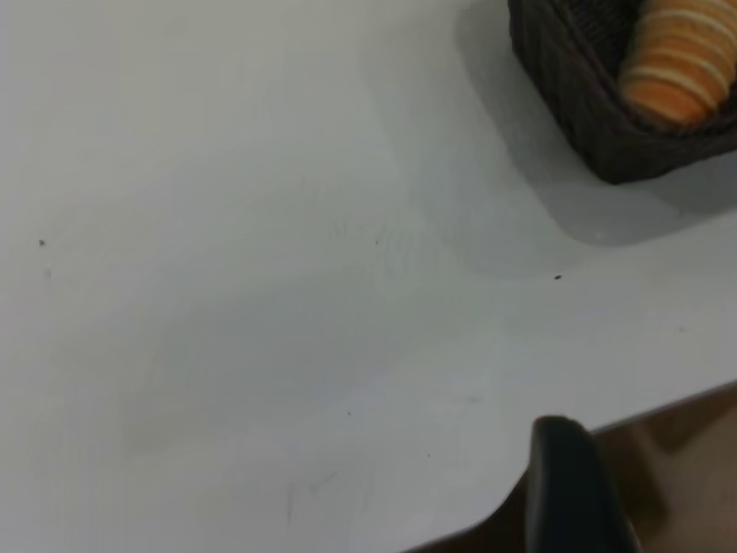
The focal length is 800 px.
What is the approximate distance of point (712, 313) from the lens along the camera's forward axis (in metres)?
0.451

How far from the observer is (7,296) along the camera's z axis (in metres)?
0.458

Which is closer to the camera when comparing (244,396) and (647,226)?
(244,396)

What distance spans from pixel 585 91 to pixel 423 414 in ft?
0.617

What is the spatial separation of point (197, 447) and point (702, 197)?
32.8cm

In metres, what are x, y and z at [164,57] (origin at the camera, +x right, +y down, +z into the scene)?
(-0.132, -0.142, 0.530)

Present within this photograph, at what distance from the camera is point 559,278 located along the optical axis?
46.0 centimetres

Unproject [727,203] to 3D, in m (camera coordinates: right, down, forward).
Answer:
(0.216, -0.044, 0.481)

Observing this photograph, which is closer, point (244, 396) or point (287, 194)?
point (244, 396)

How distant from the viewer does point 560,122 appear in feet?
1.628

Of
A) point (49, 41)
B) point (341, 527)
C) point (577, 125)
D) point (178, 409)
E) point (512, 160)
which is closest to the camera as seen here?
point (341, 527)

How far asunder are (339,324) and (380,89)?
164 mm

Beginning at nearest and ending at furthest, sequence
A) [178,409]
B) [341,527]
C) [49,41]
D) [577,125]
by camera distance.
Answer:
[341,527]
[178,409]
[577,125]
[49,41]

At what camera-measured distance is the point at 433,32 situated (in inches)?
21.19

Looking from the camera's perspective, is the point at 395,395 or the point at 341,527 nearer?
the point at 341,527

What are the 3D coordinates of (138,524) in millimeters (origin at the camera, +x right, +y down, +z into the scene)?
(-115, 124, 405)

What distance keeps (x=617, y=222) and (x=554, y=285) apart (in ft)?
0.191

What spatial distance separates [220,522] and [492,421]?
0.489 ft

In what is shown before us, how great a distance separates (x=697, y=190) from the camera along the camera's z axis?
485 mm

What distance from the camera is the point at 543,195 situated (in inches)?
19.06

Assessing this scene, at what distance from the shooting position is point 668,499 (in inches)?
47.10

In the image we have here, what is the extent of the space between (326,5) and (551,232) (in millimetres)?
221

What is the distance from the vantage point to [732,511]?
3.896 ft
